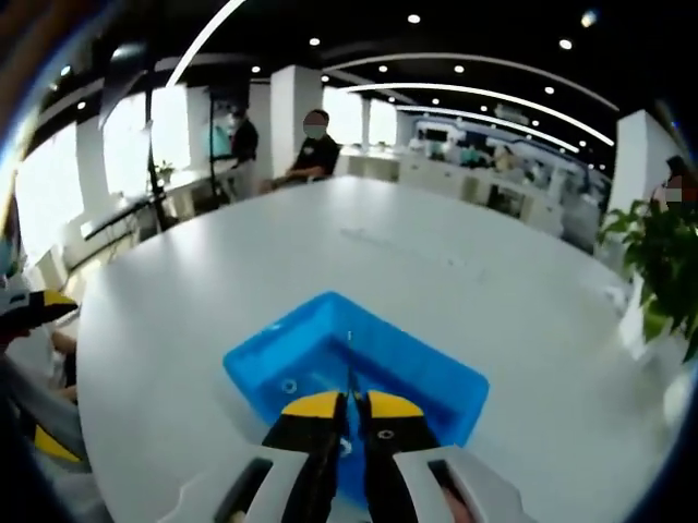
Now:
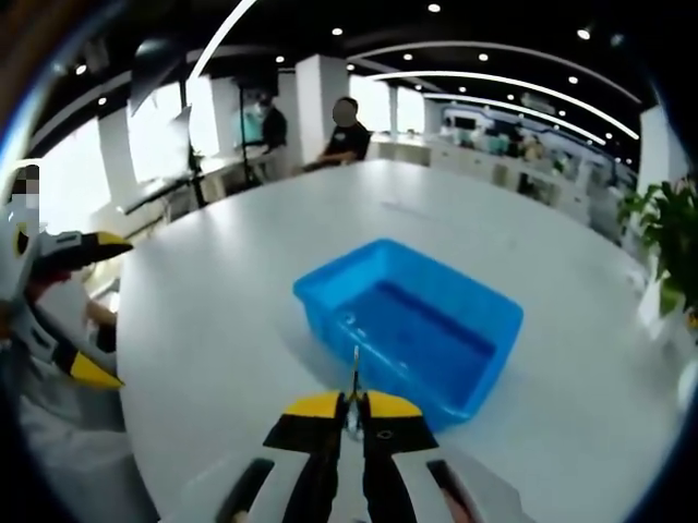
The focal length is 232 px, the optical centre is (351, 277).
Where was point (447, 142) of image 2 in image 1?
[418, 154]
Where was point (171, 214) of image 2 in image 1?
[140, 229]
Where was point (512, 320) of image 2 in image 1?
[476, 391]
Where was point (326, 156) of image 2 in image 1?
[294, 171]
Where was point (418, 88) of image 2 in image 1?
[391, 100]
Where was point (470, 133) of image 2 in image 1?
[441, 145]
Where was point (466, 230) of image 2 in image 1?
[432, 261]
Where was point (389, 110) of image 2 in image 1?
[361, 122]
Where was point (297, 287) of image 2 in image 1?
[227, 361]
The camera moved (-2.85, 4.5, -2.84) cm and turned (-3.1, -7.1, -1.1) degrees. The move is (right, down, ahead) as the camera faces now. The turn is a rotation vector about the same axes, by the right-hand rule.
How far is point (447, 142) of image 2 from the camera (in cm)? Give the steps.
Same point in image 1: (418, 154)
Lens distortion: too large to triangulate
Depth ≈ 371.9 cm
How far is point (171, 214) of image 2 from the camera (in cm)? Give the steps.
Same point in image 1: (140, 229)
Lens distortion: too large to triangulate
Depth ≈ 150.0 cm
